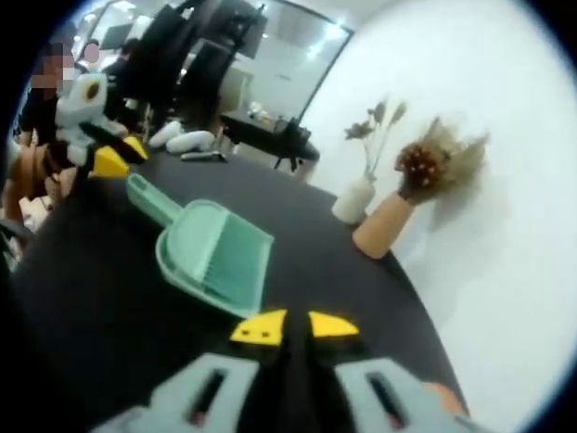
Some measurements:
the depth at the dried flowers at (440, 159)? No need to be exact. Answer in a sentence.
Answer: The range from the camera to the dried flowers at (440, 159) is 29 cm.
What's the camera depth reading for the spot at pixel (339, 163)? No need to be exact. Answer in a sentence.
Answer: The distance from the camera to the spot at pixel (339, 163) is 94 cm.
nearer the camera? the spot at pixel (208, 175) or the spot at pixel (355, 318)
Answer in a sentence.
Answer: Between the spot at pixel (208, 175) and the spot at pixel (355, 318), the one that comes first in depth is the spot at pixel (355, 318).
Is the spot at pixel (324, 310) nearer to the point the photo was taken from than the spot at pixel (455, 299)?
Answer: Yep.
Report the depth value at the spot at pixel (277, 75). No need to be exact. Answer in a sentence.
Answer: From where the picture was taken, the spot at pixel (277, 75) is about 185 cm away.
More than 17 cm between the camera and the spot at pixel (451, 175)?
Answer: Yep.
